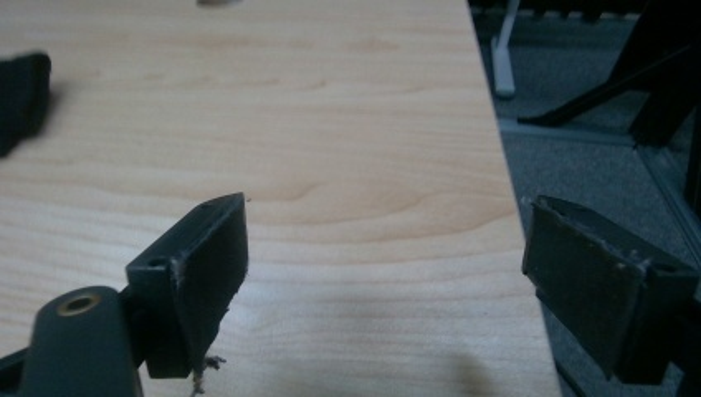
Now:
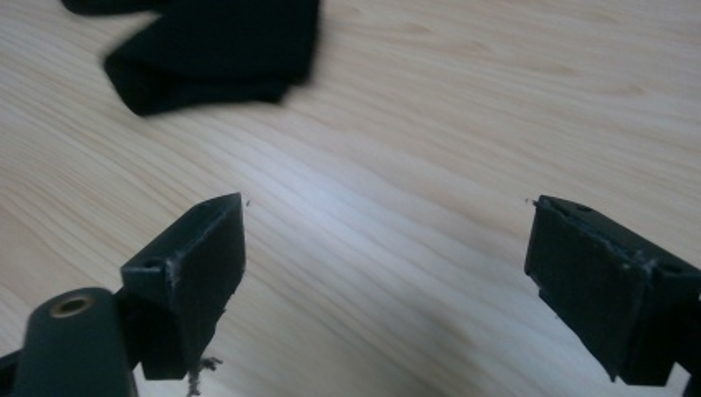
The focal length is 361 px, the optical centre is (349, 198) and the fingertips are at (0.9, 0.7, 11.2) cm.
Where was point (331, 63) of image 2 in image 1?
[67, 114]
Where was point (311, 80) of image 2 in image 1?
[44, 130]
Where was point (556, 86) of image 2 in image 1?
[266, 93]
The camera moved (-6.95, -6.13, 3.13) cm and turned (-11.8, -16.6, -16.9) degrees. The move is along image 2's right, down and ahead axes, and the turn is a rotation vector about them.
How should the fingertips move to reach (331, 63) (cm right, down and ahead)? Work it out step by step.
In image 1: (67, 114)
Lens distortion: small
Corrected for the turn = (67, 114) rotated by (11.8, 16.6, 16.9) degrees = (233, -10)
Parallax in x = 233 − 331 = -98 px
Pixels from centre = 233 − 349 = -116 px
Depth = (focal length × move right − pixels from centre × move ahead) ÷ parallax = (361 × (-6.95) − (-116) × 3.13) ÷ (-98) = (-2508.95 − (-363.08)) ÷ (-98) = -2145.87 ÷ (-98) = 21.9 cm
Right of the camera = (x − centre x) × depth ÷ focal length = (331 − 349) × 21.9 ÷ 361 = -1.1 cm
Down from the camera = (y − centre y) × depth ÷ focal length = (63 − 198) × 21.9 ÷ 361 = -8.2 cm
From the fingertips = (right, down, depth) − fingertips = (-1.1, -8.2, 21.9) − (0.9, 0.7, 11.2) = (-2.0, -8.9, 10.7) cm
If I closed now, would that point be between the fingertips? no
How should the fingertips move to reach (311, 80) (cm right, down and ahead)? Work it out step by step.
In image 1: (44, 130)
Lens distortion: small
Corrected for the turn = (44, 130) rotated by (11.8, 16.6, 16.9) degrees = (213, 2)
Parallax in x = 213 − 311 = -98 px
Pixels from centre = 213 − 349 = -136 px
Depth = (focal length × move right − pixels from centre × move ahead) ÷ parallax = (361 × (-6.95) − (-136) × 3.13) ÷ (-98) = (-2508.95 − (-425.68)) ÷ (-98) = -2083.27 ÷ (-98) = 21.3 cm
Right of the camera = (x − centre x) × depth ÷ focal length = (311 − 349) × 21.3 ÷ 361 = -2.2 cm
Down from the camera = (y − centre y) × depth ÷ focal length = (80 − 198) × 21.3 ÷ 361 = -7.0 cm
From the fingertips = (right, down, depth) − fingertips = (-2.2, -7.0, 21.3) − (0.9, 0.7, 11.2) = (-3.1, -7.7, 10.1) cm
If I closed now, would that point be between the fingertips? no
